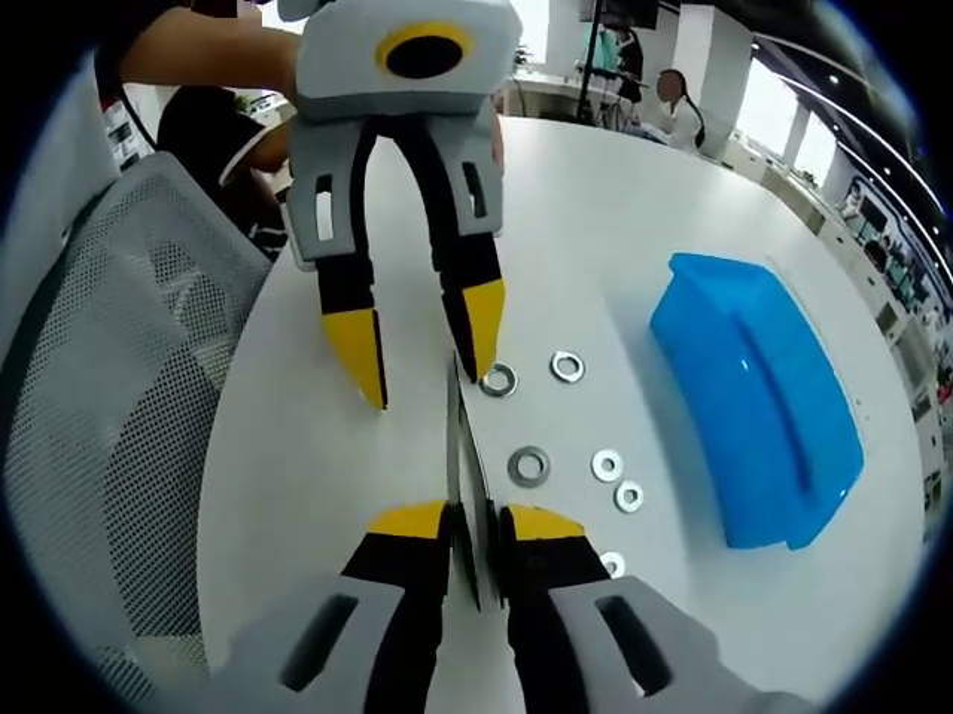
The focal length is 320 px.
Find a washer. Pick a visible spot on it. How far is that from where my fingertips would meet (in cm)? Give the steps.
Where the fingertips would meet: pixel (487, 508), depth: about 12.5 cm
Washer: pixel (524, 454), depth: about 13.7 cm
Ahead = object depth - fingertip depth = 13.7 - 12.5 = 1.2 cm
Right of the fingertips: about 1.7 cm
Down from the fingertips: about -2.1 cm
Total distance = sqrt(ahead^2 + right^2 + down^2) = sqrt(1.2^2 + 1.7^2 + (-2.1)^2) = 3.0 cm
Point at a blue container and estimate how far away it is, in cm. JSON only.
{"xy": [746, 357], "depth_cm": 10.5}
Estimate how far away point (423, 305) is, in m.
0.186
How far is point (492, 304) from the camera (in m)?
0.138
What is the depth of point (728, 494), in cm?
11.3
